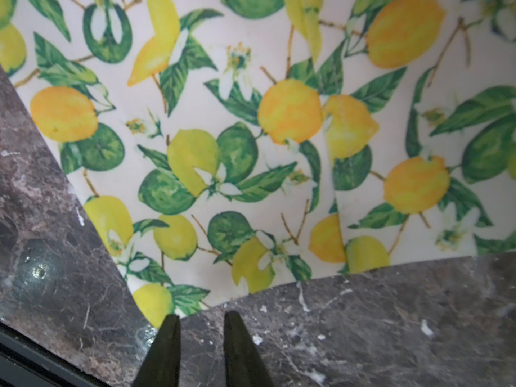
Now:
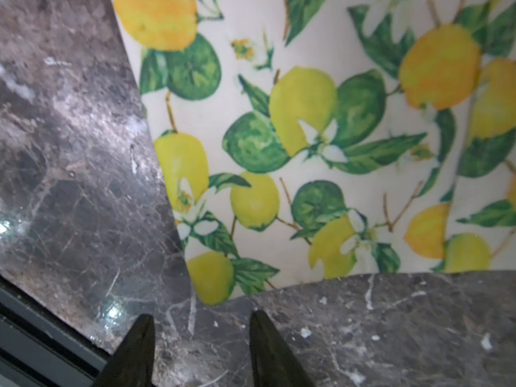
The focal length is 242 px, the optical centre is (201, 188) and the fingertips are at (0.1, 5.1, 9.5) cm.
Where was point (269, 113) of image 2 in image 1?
[170, 167]
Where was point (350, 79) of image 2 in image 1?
[224, 132]
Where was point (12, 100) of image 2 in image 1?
out of view
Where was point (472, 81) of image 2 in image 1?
[318, 116]
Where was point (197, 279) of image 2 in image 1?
[143, 308]
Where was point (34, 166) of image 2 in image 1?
[8, 232]
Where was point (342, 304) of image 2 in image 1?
[281, 310]
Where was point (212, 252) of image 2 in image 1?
[149, 284]
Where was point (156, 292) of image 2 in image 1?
[122, 319]
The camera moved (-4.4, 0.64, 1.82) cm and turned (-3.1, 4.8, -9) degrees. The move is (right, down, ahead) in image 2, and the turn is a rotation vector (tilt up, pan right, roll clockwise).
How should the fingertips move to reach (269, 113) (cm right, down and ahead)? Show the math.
In image 1: (170, 167)
Lens distortion: small
Without the rotation = (170, 167) rotated by (3.1, -4.8, 9) degrees = (154, 147)
Disparity in x = 154 - 269 = -115 px
Pixels from centre = 154 - 201 = -47 px
Depth = (focal length × move right - pixels from centre × move ahead) / disparity = (242 × (-4.4) - (-47) × 1.82) / (-115) = (-1064.8 - (-85.54)) / (-115) = -979.26 / (-115) = 8.5 cm
Right of the camera ≈ 2.4 cm
Down from the camera ≈ -2.4 cm
Offset = (right, down, depth) - fingertips = (2.4, -2.4, 8.5) - (0.1, 5.1, 9.5) = (2.3, -7.5, -1.0) cm
Between the fingers? no
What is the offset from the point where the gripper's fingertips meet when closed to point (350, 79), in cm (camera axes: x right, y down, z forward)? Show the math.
In image 1: (224, 132)
Lens distortion: small
Without the rotation = (224, 132) rotated by (3.1, -4.8, 9) degrees = (213, 121)
Disparity in x = 213 - 350 = -137 px
Pixels from centre = 213 - 201 = 12 px
Depth = (focal length × move right - pixels from centre × move ahead) / disparity = (242 × (-4.4) - 12 × 1.82) / (-137) = (-1064.8 - 21.84) / (-137) = -1086.64 / (-137) = 7.9 cm
Right of the camera ≈ 4.9 cm
Down from the camera ≈ -3.3 cm
Offset = (right, down, depth) - fingertips = (4.9, -3.3, 7.9) - (0.1, 5.1, 9.5) = (4.8, -8.4, -1.6) cm
Between the fingers? no
